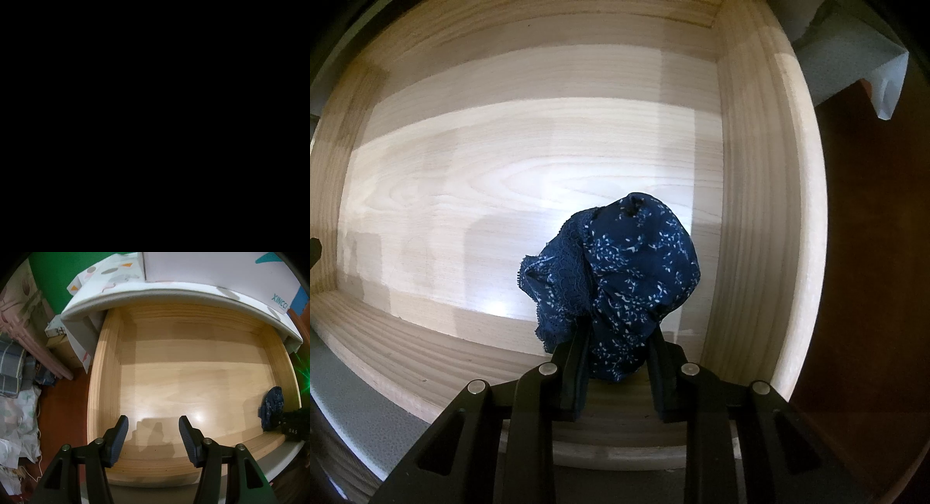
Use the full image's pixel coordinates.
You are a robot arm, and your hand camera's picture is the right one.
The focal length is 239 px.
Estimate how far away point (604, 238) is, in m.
0.09
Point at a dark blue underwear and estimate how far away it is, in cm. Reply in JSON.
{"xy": [620, 271], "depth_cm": 9.0}
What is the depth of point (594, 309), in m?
0.10
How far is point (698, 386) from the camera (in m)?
0.06
